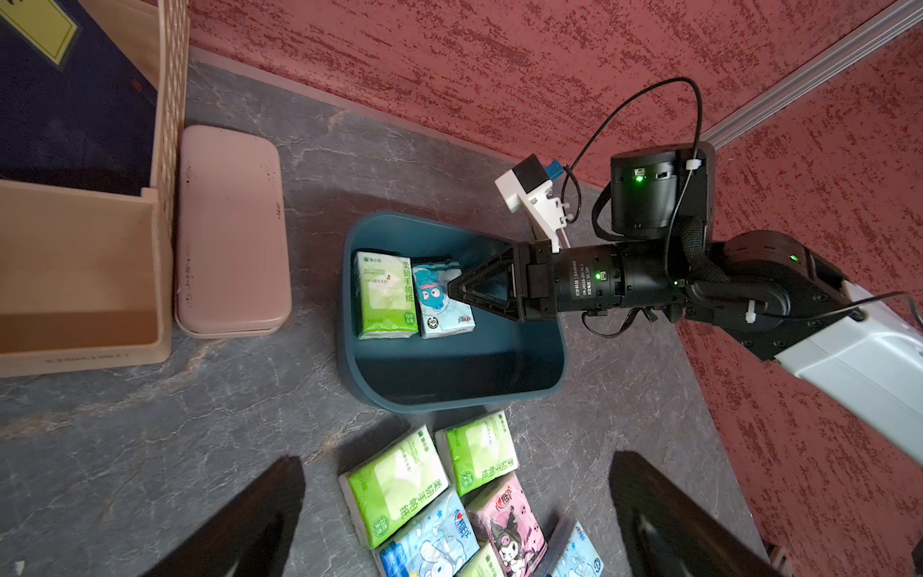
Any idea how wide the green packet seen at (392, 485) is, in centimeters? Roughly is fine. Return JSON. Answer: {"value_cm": 5}
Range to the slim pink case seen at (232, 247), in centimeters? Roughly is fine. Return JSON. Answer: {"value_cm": 24}
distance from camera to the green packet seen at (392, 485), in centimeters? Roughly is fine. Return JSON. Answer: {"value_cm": 25}
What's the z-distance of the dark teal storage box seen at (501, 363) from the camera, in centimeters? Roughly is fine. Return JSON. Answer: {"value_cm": 38}
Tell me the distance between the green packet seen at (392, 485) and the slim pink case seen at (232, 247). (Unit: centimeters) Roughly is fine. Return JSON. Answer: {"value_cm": 21}
